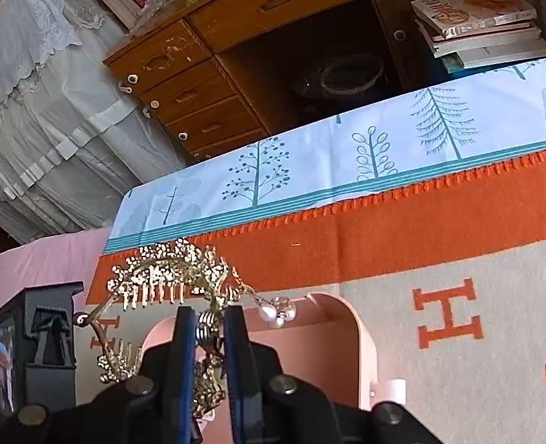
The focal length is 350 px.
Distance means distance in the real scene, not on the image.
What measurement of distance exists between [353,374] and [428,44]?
0.790 metres

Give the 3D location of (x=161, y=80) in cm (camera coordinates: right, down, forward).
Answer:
(-34.8, -46.5, 103.3)

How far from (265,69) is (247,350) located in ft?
4.158

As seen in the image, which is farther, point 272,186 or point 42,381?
point 272,186

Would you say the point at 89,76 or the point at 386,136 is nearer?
the point at 386,136

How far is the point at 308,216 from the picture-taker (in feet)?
1.044

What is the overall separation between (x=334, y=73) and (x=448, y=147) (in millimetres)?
1012

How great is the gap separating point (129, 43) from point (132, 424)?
1.112 m

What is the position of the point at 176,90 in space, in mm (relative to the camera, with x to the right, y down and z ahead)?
(-308, -440, 1067)

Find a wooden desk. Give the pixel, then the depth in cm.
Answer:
(298, 8), 81.0 cm

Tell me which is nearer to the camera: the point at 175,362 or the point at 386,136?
the point at 175,362

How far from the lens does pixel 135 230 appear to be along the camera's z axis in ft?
1.440

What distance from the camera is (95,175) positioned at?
131.3cm

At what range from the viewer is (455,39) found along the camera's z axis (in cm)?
54.6

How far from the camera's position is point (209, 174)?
0.431 meters

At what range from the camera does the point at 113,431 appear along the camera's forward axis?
0.183ft

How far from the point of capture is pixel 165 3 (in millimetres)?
1036

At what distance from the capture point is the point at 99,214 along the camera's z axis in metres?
1.480
